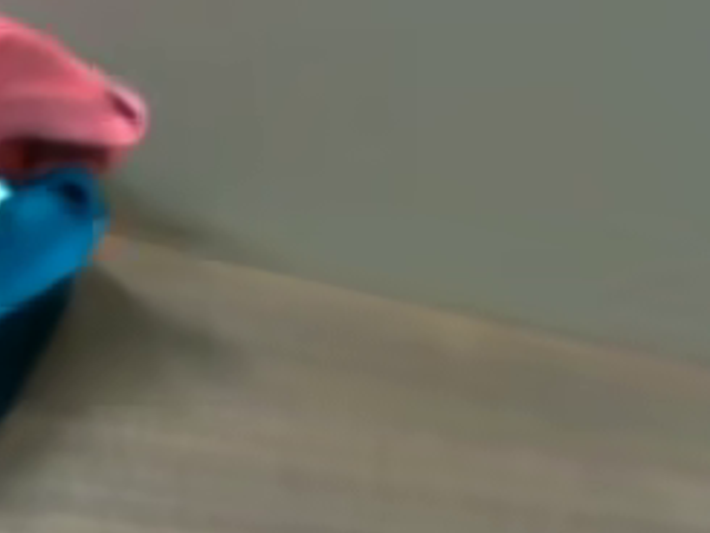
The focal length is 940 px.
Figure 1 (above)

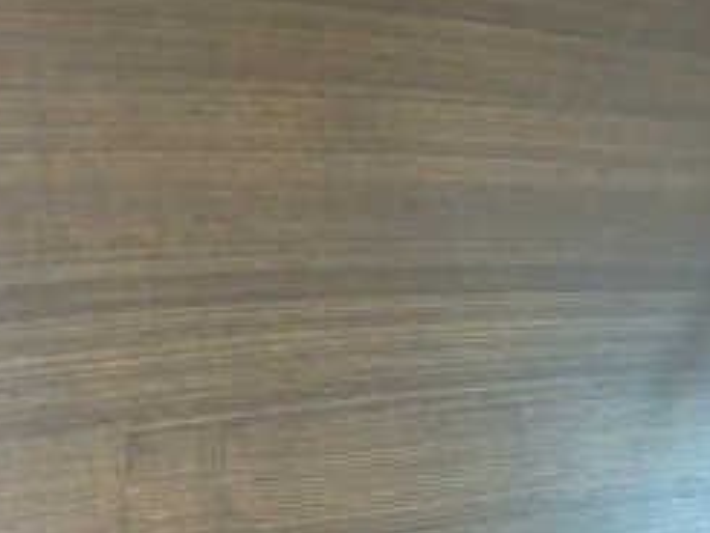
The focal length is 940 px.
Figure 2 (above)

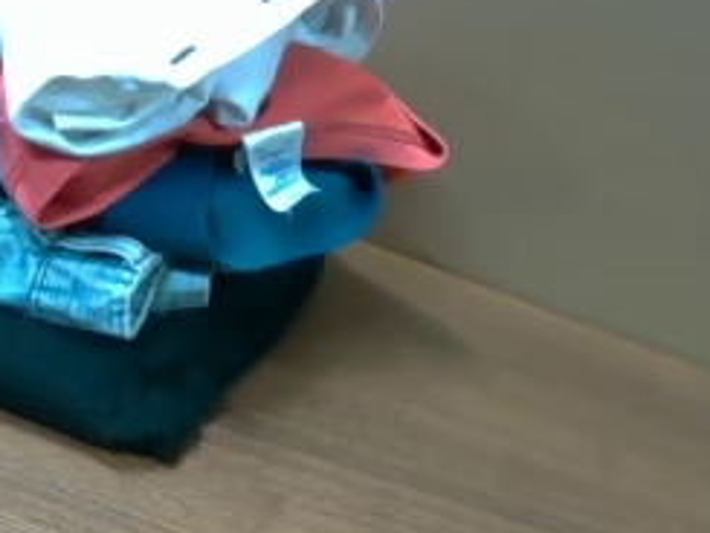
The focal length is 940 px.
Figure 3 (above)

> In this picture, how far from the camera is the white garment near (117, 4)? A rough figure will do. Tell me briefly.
40 cm from the camera.
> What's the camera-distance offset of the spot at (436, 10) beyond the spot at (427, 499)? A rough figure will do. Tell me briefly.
Roughly 17 cm.
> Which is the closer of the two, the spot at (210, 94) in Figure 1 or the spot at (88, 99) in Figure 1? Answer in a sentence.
The nearer one is the spot at (88, 99) in Figure 1.
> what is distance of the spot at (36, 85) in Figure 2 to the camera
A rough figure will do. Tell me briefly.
Estimated at 39 cm.
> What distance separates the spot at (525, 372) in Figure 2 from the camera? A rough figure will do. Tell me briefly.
Somewhere near 42 cm.
